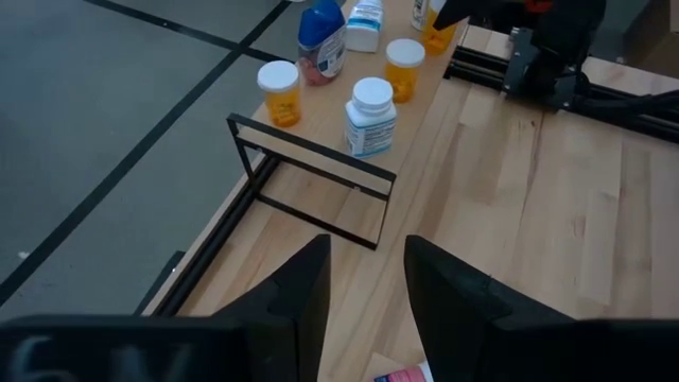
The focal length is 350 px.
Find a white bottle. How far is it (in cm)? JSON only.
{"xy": [371, 110], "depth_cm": 33.7}
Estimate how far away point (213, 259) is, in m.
0.484
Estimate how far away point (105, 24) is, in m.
2.141
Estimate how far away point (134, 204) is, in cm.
148.8
